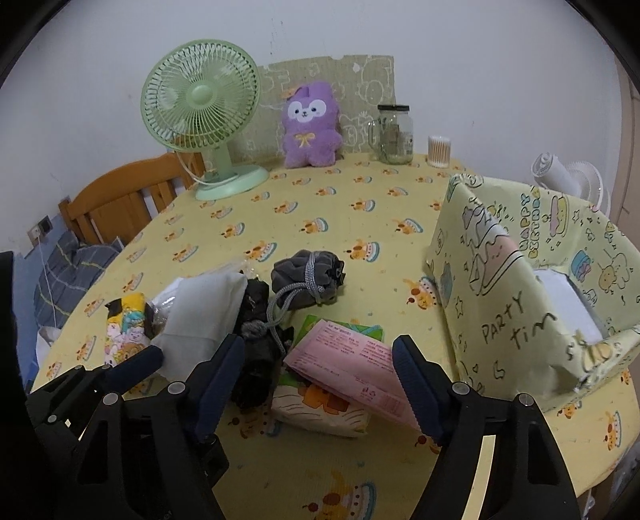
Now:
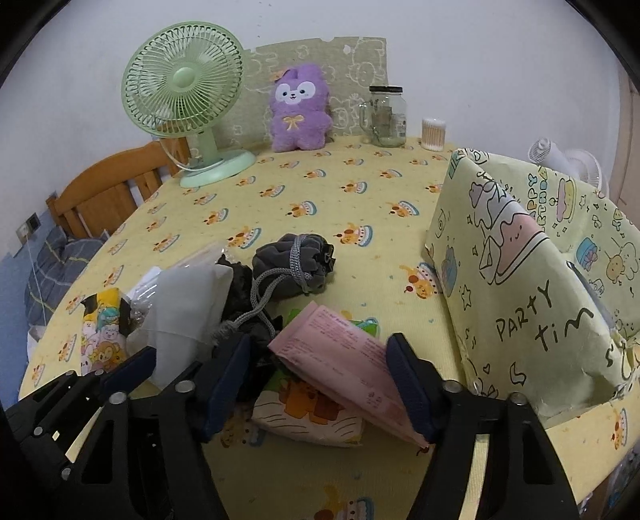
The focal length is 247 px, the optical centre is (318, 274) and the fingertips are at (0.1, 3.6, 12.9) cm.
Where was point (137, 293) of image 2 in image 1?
[162, 299]
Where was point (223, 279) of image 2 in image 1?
[236, 286]
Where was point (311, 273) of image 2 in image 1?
[324, 287]
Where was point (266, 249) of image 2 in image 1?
[283, 263]
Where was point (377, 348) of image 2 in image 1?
[383, 351]
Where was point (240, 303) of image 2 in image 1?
[261, 312]
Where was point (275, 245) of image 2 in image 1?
[291, 261]
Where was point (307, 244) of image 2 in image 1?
[320, 260]
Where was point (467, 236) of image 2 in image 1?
[460, 253]
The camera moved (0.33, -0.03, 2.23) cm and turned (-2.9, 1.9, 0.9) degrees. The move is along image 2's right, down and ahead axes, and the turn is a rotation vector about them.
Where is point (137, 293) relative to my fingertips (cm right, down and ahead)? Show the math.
In image 1: (162, 299)
Lens distortion: too large to triangulate
Depth by eye ≈ 17.6 cm
Right of the camera ≈ -16.0 cm
Down from the camera ≈ 1.7 cm
Offset = (right, down, depth) − fingertips = (-16.0, 1.7, 17.6) − (0.1, 3.6, 12.9) = (-16.1, -1.9, 4.7) cm
Would the fingertips close on that exact spot? no
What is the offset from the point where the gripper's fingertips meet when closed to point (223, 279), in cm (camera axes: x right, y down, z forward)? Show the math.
In image 1: (236, 286)
Lens distortion: too large to triangulate
Depth by eye ≈ 14.0 cm
Right of the camera ≈ -5.7 cm
Down from the camera ≈ 0.3 cm
Offset = (right, down, depth) − fingertips = (-5.7, 0.3, 14.0) − (0.1, 3.6, 12.9) = (-5.8, -3.3, 1.1) cm
Would the fingertips close on that exact spot? no
